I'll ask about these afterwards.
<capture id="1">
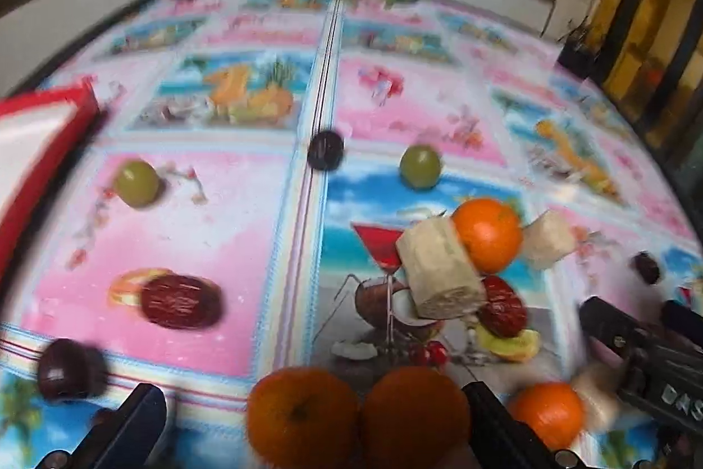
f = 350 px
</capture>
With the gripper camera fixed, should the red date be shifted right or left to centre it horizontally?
Right

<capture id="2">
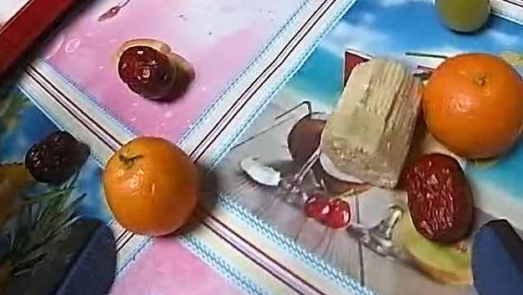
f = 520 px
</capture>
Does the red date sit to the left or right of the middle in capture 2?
Right

